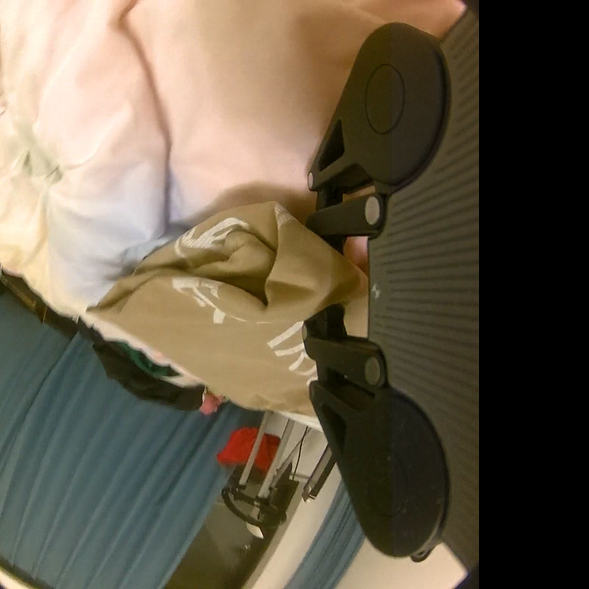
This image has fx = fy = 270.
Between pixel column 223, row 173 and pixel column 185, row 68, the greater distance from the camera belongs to pixel column 223, row 173.
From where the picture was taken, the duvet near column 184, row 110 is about 0.10 m away.
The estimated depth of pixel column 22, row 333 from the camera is 1.24 m.
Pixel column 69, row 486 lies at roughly 1.01 m from the camera.
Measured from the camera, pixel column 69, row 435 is 1.14 m away.
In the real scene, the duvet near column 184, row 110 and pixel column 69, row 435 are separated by 1.59 m, point to point.
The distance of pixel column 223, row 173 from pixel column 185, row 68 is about 0.05 m.
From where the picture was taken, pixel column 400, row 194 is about 0.05 m away.
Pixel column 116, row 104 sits 0.10 m from the camera.
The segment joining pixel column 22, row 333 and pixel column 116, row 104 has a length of 1.65 m.
